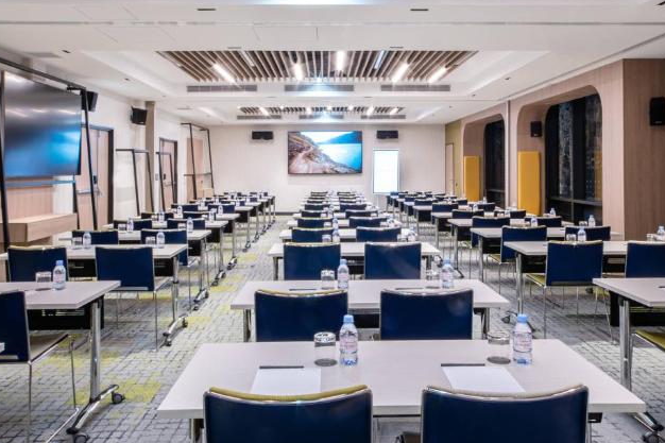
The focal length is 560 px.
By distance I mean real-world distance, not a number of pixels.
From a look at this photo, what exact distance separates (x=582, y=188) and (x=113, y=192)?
396 inches

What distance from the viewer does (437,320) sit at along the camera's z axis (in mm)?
3072

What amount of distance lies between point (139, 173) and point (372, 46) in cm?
788

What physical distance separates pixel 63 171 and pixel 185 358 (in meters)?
5.50

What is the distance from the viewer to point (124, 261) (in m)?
4.96

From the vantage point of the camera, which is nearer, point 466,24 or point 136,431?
point 136,431

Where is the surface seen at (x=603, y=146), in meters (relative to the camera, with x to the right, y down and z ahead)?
(4.50, -1.28, 9.30)

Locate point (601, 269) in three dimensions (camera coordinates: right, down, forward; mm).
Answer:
(2523, 430, 5378)

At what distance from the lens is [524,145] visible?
13342mm

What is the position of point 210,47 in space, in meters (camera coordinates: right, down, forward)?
(-1.74, -2.50, 7.67)

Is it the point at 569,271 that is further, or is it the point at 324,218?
the point at 324,218

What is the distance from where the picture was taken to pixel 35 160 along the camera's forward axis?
7926 millimetres

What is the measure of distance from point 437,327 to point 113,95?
10852 mm

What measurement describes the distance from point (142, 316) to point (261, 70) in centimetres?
628

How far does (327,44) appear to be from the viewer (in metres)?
7.43

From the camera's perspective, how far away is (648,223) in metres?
8.82

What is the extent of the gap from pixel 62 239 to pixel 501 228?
5.73 metres

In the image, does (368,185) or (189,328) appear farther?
(368,185)

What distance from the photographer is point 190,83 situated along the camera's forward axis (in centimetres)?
1243

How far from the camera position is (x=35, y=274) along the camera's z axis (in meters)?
4.70

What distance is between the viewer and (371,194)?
818 inches

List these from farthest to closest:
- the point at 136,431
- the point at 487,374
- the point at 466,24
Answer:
the point at 466,24 > the point at 136,431 > the point at 487,374

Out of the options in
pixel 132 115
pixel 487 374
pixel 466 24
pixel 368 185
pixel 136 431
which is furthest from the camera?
pixel 368 185
